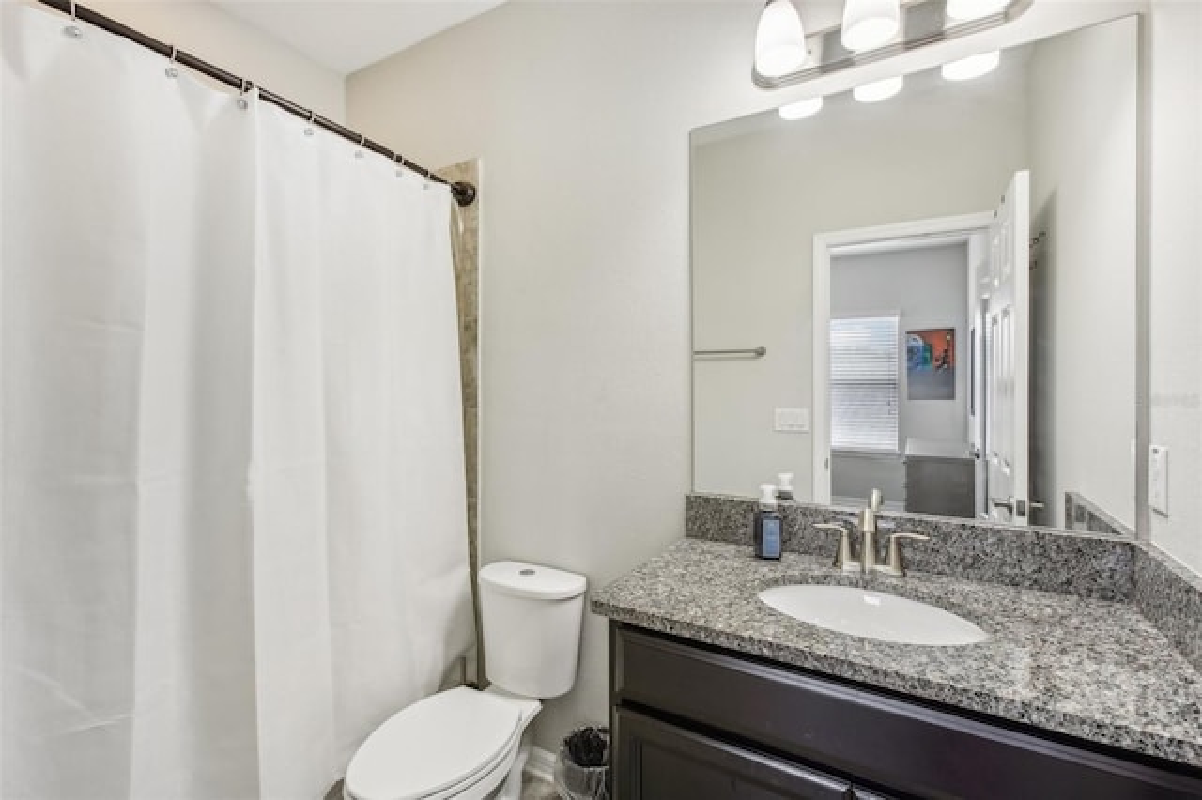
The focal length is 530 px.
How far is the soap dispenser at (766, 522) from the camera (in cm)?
130.9
